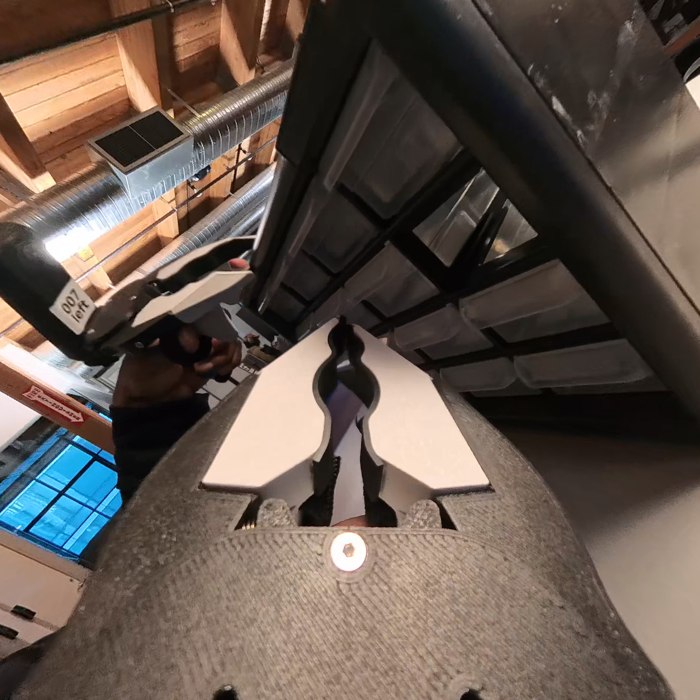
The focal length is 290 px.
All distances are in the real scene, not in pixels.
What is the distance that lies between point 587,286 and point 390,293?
0.318ft

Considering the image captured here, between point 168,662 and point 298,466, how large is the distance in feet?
0.114

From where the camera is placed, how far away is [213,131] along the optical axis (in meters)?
2.767

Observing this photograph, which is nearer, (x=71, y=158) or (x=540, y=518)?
(x=540, y=518)

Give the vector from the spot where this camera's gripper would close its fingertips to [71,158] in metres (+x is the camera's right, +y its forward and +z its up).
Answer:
(-2.578, 2.565, 1.762)

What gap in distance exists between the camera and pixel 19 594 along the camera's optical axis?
234.2cm

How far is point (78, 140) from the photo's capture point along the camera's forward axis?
8.755ft

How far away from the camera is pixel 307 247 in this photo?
0.182 metres

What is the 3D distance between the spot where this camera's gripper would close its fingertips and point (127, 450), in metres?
0.291

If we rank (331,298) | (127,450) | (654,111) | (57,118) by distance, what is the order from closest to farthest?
(654,111) → (331,298) → (127,450) → (57,118)

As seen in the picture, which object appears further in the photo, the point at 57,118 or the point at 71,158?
the point at 71,158

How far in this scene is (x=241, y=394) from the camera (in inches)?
3.47

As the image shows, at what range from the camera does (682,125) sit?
140mm

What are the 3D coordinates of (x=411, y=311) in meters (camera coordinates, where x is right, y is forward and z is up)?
(0.037, 0.180, 0.024)

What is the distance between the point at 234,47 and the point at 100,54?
1.457m

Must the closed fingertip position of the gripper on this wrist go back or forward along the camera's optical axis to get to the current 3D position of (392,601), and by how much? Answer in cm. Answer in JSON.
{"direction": "back", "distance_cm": 10.8}

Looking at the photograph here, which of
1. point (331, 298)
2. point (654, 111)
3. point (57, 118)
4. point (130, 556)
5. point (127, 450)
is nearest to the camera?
point (130, 556)

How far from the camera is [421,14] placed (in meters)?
0.072

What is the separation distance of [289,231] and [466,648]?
0.178 m

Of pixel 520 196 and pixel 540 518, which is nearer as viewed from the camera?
pixel 540 518

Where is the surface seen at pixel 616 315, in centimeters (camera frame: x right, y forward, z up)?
(9.2, 10.1, 1.2)

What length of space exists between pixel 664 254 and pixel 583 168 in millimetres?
44

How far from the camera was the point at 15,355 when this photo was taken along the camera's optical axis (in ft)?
10.669

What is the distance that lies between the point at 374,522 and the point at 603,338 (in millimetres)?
215

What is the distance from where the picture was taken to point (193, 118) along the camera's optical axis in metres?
2.659

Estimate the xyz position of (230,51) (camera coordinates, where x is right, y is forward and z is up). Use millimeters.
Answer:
(-1321, 3250, 3302)

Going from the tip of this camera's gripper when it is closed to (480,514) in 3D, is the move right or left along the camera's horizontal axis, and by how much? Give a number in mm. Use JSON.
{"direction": "right", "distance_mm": 28}
